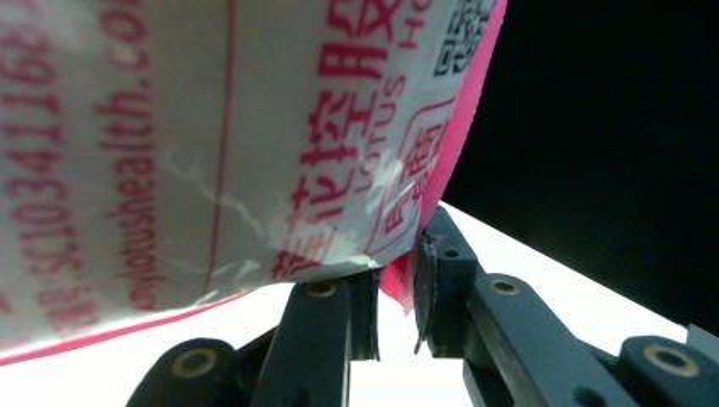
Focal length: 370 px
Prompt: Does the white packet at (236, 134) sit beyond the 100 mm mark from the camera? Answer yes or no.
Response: no

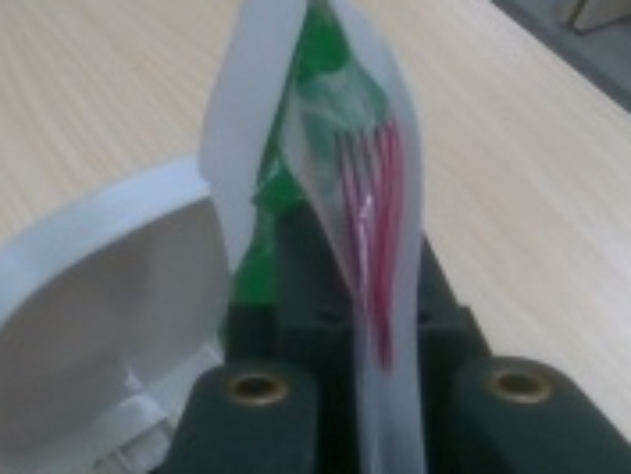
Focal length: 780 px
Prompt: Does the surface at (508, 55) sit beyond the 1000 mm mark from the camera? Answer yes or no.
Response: no

